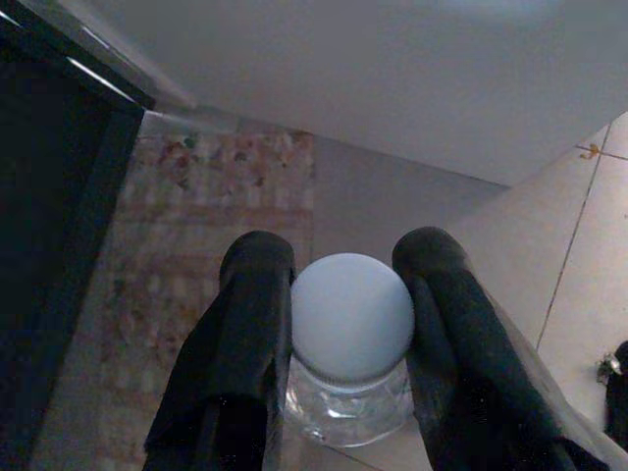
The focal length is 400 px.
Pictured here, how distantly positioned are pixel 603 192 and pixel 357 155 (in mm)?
384

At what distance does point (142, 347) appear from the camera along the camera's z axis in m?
0.730

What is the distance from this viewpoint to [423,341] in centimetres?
7.0

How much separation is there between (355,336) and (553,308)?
0.627 meters

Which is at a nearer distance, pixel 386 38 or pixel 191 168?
pixel 386 38

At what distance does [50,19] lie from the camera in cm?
50.9

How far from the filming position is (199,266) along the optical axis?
2.359 ft

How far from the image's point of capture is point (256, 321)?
6.5cm

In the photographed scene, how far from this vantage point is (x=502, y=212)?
2.043ft

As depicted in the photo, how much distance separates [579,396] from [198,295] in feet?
2.050

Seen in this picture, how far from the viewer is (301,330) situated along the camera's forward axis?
3.09 inches

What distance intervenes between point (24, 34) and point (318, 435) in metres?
0.648

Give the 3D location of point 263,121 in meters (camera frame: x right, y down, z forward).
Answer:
(-0.093, -0.204, 0.715)

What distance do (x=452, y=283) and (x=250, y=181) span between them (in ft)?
2.174

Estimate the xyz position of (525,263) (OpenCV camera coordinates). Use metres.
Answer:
(0.322, 0.045, 0.604)

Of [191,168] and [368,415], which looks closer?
[368,415]

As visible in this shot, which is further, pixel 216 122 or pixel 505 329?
pixel 216 122

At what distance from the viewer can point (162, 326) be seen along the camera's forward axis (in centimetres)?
72.5

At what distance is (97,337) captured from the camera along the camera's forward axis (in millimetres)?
751

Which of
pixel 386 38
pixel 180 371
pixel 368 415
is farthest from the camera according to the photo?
pixel 386 38

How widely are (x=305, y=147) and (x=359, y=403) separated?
63.9 centimetres

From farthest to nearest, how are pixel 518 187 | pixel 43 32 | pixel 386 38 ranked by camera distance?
pixel 518 187, pixel 43 32, pixel 386 38

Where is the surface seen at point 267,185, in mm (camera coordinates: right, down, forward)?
(-85, -85, 703)
